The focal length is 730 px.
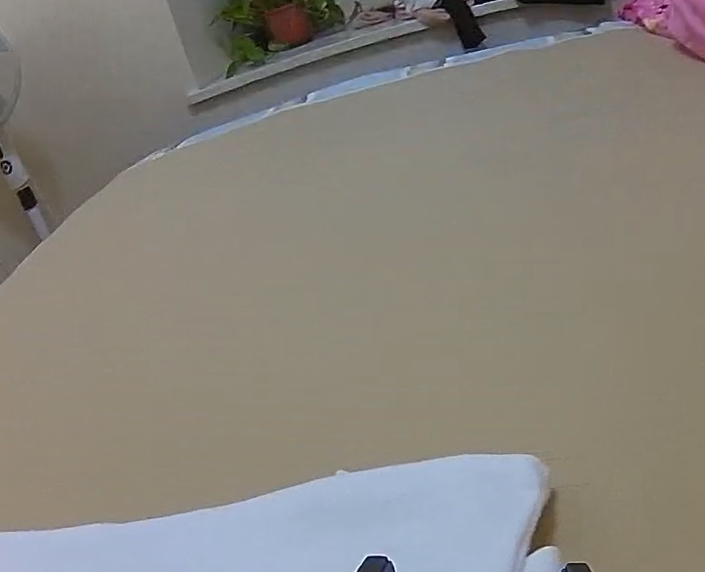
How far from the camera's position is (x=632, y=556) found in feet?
0.94

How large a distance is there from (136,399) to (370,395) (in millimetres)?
230

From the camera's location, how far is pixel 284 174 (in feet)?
3.53

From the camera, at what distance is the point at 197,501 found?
439 mm

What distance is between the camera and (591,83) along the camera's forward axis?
1.05 m

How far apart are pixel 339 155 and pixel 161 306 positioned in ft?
1.33

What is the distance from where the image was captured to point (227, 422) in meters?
0.51

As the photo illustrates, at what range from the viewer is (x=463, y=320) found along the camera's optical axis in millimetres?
528

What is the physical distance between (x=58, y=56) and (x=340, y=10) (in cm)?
94.6

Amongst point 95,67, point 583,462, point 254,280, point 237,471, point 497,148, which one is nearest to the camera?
point 583,462

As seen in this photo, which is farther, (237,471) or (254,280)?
(254,280)

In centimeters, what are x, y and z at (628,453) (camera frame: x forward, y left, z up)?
(34.7, -14.0, -8.4)

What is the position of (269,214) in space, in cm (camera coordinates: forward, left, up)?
(92.1, 10.6, 9.2)

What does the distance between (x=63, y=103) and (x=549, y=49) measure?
1.55 metres

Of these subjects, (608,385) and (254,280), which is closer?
(608,385)

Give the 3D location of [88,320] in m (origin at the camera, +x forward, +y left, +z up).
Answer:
(0.828, 0.314, -0.031)

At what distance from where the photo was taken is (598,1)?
1.85 meters

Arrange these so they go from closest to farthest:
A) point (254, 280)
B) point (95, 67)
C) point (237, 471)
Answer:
point (237, 471)
point (254, 280)
point (95, 67)

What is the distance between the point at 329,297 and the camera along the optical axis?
0.64 meters

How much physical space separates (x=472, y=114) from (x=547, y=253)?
526 millimetres

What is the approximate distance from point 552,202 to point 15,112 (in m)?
2.07

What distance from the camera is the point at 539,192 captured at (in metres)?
0.71

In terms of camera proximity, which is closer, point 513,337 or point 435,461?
point 435,461
